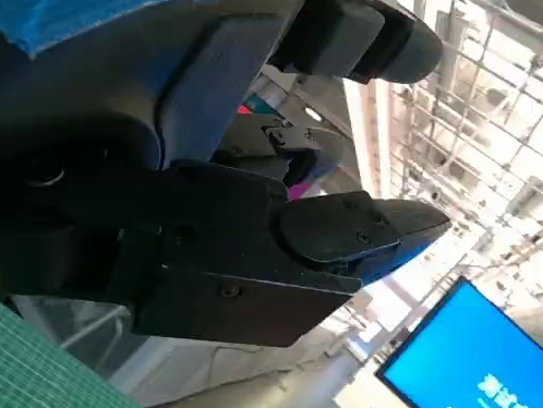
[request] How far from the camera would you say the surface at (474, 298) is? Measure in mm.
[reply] 1118 mm
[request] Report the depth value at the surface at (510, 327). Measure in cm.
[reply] 110.9 cm
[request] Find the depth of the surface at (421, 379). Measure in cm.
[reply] 107.9 cm
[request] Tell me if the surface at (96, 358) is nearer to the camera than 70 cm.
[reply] nope
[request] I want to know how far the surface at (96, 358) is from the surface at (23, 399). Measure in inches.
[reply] 52.2 in
